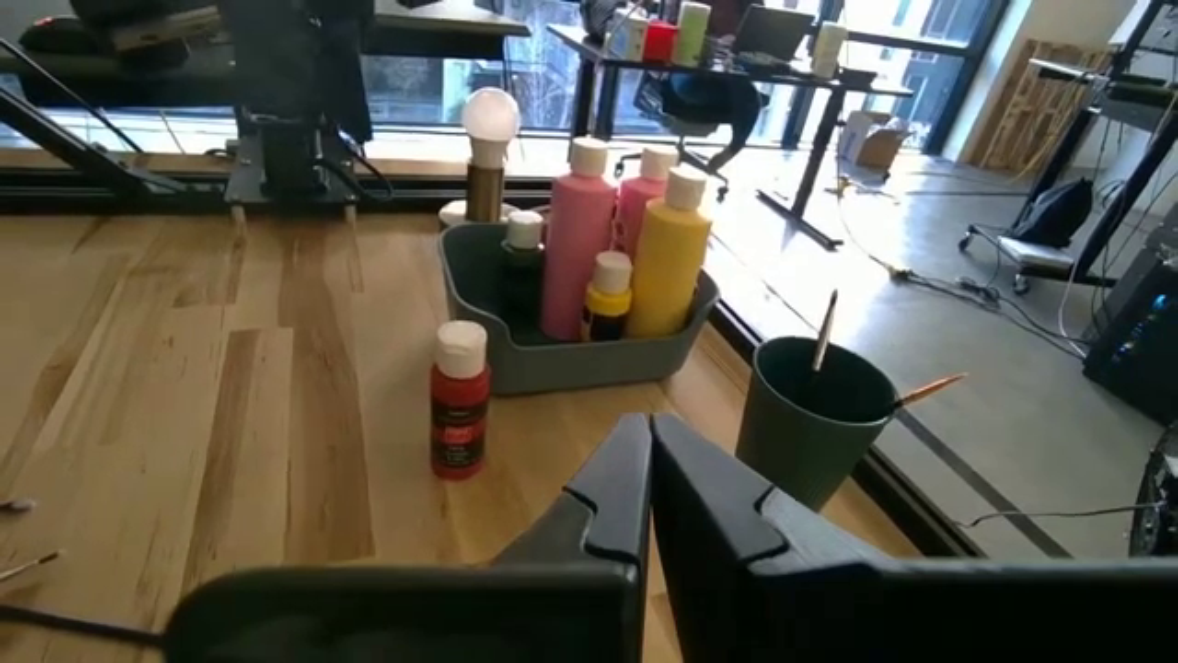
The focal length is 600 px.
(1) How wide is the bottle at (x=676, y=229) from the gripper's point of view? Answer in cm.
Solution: 4.8 centimetres
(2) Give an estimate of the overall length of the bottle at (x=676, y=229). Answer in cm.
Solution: 12.7 centimetres
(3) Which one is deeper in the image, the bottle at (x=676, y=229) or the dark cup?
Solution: the bottle
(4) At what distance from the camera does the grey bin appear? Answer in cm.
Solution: 42.5 centimetres
